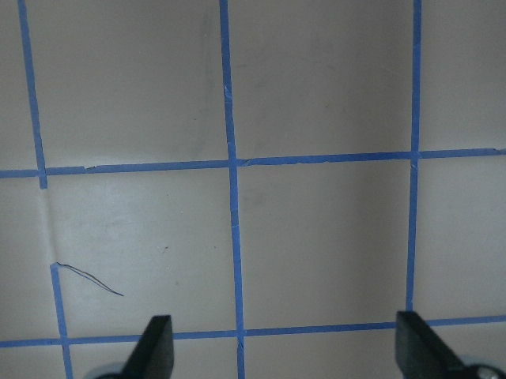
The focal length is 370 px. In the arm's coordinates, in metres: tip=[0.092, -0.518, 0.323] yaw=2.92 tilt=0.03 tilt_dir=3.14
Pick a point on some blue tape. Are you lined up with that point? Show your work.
Blue tape: pixel (41, 171)
Where the gripper would land: (258, 210)
Offset right in the image ≈ -0.280 m
Offset up in the image ≈ 0.058 m
Image right, in the arm's axes = (cos(yaw), sin(yaw)) = (cos(2.92), sin(2.92)) = (-0.976, 0.220)
Image up, in the arm's axes = (-sin(yaw), cos(yaw)) = (-0.220, -0.976)
Move = offset right × image right + offset up × image up = -0.280 × (-0.976, 0.220) + 0.058 × (-0.220, -0.976) = (0.261, -0.118) m
Target = tip + move = (0.092, -0.518) + (0.261, -0.118) = (0.353, -0.636) m
Length of the move = √(0.261² + (-0.118)²) = 0.286 m
Lined up (within 0.02 m)? 0.286 ≥ 0.02, so no
